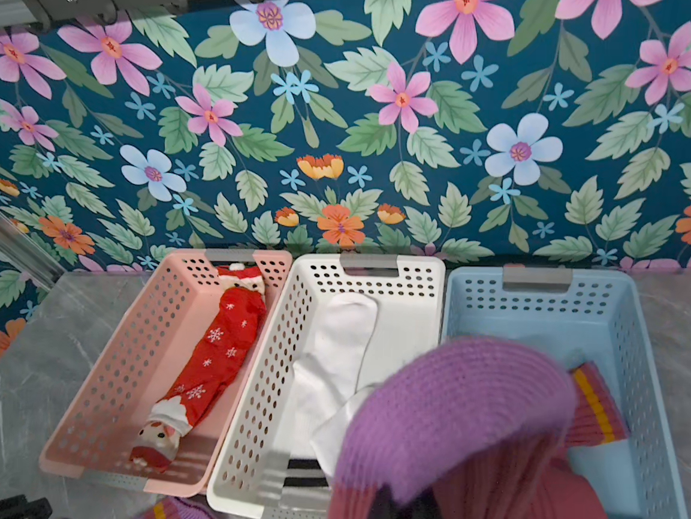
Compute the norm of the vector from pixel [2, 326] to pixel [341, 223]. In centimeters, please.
about 64.4 centimeters
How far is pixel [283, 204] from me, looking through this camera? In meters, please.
about 0.590 meters
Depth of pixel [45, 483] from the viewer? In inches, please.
about 21.8 inches
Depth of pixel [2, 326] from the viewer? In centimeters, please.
about 78.0 centimeters
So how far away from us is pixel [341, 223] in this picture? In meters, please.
about 0.593 meters
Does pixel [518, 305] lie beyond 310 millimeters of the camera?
yes
